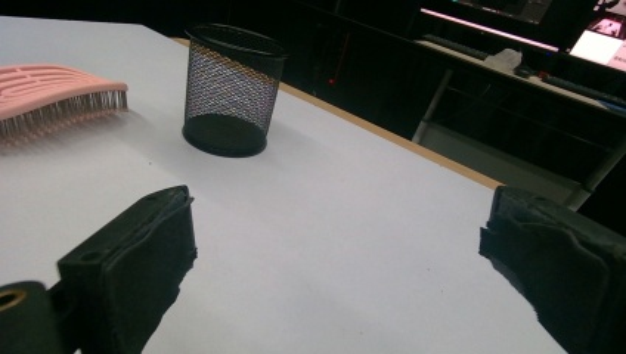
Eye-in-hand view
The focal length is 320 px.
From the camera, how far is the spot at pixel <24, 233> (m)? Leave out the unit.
0.172
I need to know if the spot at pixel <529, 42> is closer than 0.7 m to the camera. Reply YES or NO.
NO.
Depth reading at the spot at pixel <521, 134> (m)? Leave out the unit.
1.552
